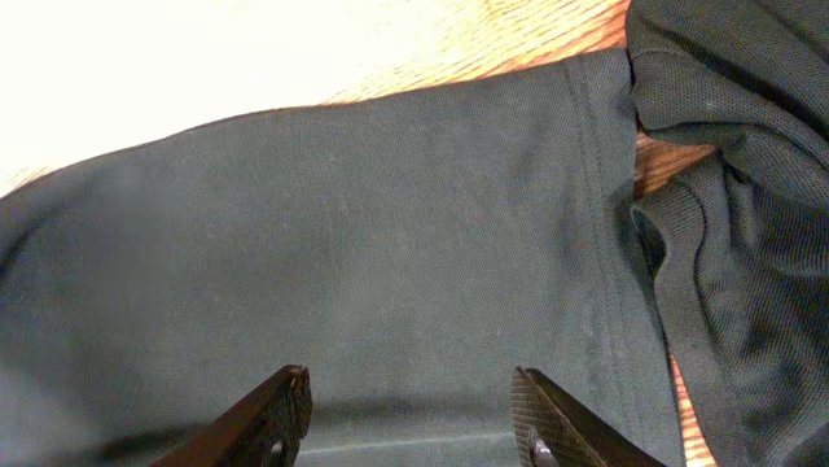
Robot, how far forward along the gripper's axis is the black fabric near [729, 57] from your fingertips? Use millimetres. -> 77 mm
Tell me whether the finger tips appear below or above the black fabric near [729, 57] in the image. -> below
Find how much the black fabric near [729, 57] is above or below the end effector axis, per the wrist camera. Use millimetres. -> up: 66 mm
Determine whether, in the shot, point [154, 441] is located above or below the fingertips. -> below
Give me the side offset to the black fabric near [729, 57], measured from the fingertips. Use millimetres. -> right: 105 mm
